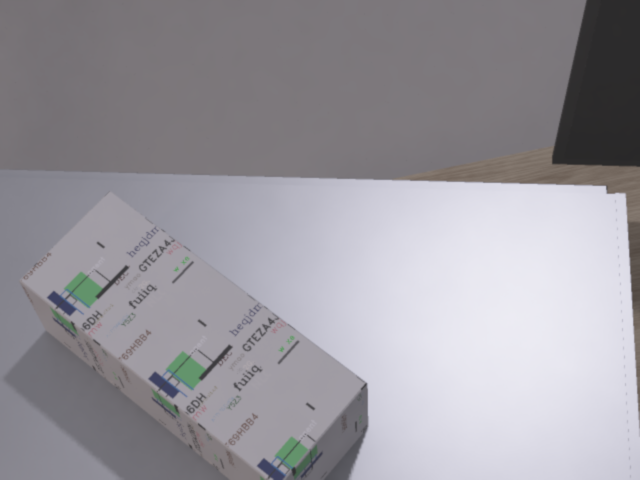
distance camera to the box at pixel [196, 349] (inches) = 30.5
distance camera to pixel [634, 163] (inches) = 46.5
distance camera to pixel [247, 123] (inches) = 93.8
